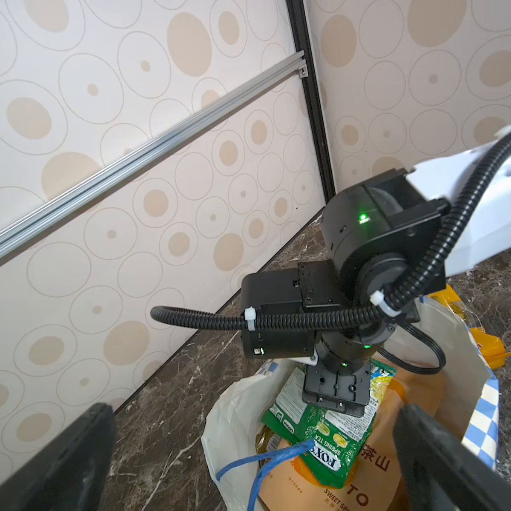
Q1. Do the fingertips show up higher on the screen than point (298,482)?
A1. Yes.

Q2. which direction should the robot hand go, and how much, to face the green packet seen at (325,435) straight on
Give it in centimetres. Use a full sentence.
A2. Aligning the claw with the green packet seen at (325,435) in the end effector's frame takes 9.2 cm right and 26.8 cm down.

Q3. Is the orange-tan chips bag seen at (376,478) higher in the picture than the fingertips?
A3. No.

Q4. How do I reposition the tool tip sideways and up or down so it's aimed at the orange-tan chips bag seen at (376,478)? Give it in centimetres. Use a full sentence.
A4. Lining up the fingers on the orange-tan chips bag seen at (376,478) means moving them 13.8 cm right and 26.4 cm down.

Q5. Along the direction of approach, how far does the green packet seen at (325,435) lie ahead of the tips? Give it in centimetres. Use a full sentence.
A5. Along where the gripper points, the separation between its tips and the green packet seen at (325,435) is 16.7 cm.

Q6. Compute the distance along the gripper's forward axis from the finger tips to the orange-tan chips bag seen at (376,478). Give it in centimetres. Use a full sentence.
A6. Ignoring sideways offset, the orange-tan chips bag seen at (376,478) is ahead of the fingertips along the gripper's axis by 11.8 cm.

